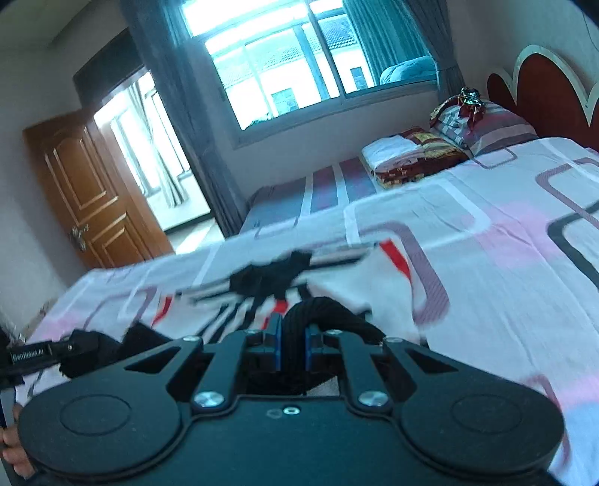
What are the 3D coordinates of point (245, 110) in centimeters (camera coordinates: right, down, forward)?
(-40.6, -118.4, 204.7)

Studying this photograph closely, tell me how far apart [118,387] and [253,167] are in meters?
2.076

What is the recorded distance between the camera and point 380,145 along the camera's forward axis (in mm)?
1487

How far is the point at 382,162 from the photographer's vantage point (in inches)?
49.99

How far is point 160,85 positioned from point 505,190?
2117mm

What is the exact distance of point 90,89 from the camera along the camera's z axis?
1.635m

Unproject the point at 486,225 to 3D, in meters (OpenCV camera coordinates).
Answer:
(0.318, -0.048, 0.381)

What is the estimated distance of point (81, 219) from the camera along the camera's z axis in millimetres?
1661

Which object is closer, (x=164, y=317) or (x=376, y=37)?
(x=164, y=317)

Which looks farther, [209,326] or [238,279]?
[238,279]

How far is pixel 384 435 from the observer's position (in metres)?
0.045

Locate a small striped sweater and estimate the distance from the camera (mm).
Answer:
[378,284], 361 mm

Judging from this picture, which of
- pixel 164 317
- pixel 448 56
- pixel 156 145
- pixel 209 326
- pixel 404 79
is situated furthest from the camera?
pixel 156 145

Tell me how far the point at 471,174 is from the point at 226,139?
1.801 m

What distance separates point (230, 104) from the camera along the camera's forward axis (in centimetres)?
182.1

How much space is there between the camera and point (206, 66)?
1648 millimetres

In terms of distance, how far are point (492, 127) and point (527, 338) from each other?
1312 mm

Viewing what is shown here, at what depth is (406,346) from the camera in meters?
0.083
